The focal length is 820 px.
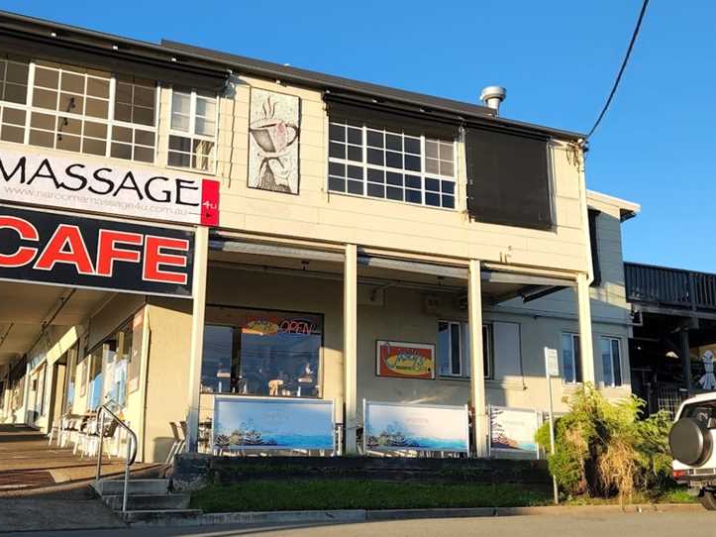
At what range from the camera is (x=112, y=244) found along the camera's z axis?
42.4ft

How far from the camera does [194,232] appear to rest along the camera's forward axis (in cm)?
1362

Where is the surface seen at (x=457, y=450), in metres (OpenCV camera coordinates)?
(1.76, 3.23, 14.52)

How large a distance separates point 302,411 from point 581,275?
22.7ft

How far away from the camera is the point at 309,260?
604 inches

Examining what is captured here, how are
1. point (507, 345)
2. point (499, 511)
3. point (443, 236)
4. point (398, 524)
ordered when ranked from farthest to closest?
point (507, 345), point (443, 236), point (499, 511), point (398, 524)

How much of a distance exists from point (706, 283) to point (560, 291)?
4928 millimetres

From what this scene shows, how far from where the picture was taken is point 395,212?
609 inches

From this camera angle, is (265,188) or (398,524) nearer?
(398,524)

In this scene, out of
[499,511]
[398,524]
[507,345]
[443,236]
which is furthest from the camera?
[507,345]

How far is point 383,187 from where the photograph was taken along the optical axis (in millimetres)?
15790

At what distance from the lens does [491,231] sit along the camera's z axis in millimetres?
16239

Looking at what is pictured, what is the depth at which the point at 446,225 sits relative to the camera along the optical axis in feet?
52.0

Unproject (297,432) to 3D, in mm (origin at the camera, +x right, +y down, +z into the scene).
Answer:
(-983, 2666, 13287)

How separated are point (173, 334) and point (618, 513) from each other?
339 inches

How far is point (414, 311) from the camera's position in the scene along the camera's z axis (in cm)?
1869

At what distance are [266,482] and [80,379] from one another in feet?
35.9

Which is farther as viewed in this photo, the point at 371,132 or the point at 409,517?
the point at 371,132

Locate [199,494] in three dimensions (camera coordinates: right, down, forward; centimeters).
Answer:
(-220, 314, 1133)

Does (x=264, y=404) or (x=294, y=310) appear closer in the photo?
(x=264, y=404)

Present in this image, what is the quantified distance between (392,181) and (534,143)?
3339 millimetres

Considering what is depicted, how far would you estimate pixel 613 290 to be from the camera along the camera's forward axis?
21.3 metres

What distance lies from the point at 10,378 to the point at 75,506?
32.9 m
